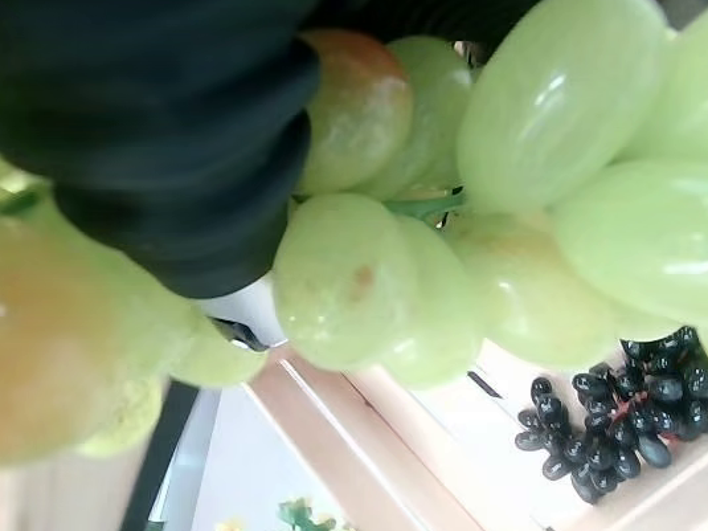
Q1. Give an estimate of the distance between point (53, 386) and point (183, 241).
(a) 2.2 centimeters (b) 1.5 centimeters (c) 3.4 centimeters (d) 5.2 centimeters
A1. (c) 3.4 centimeters

Q2. Please verify whether the lens is less than 20 centimeters from point (245, 236).
(a) No (b) Yes
A2. (b) Yes

Q3. At what distance from the camera does point (698, 88) appear?
(a) 49.7 centimeters (b) 6.5 centimeters (c) 25.2 centimeters (d) 12.7 centimeters
A3. (b) 6.5 centimeters

Q4. What is the depth value of point (241, 284)?
(a) 7.3 centimeters (b) 12.1 centimeters
A4. (a) 7.3 centimeters

Q5. please estimate depth for point (183, 241)
(a) 4.2 centimeters (b) 6.0 centimeters
A5. (b) 6.0 centimeters

Q6. Distance of point (53, 386) from the lens?
(a) 6.7 centimeters (b) 3.3 centimeters
A6. (a) 6.7 centimeters

Q7. What's the length of the vector from point (241, 284) to point (698, 88)?
(a) 7.8 centimeters (b) 13.7 centimeters (c) 24.0 centimeters (d) 4.4 centimeters
A7. (a) 7.8 centimeters

